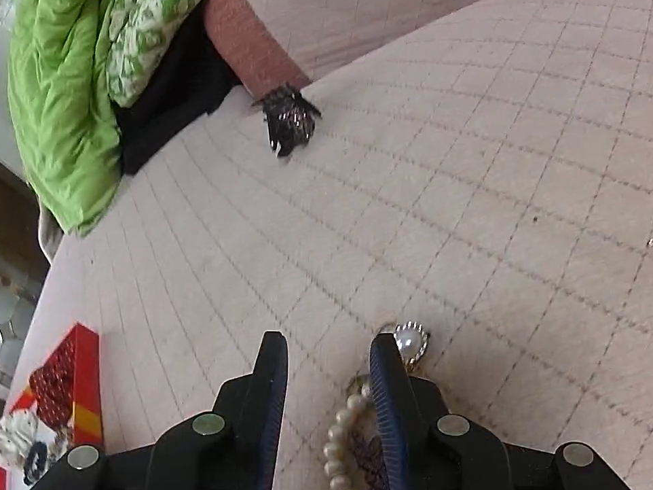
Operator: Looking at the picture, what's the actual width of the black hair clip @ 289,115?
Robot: 1.8 inches
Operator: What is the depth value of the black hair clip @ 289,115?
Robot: 14.4 inches
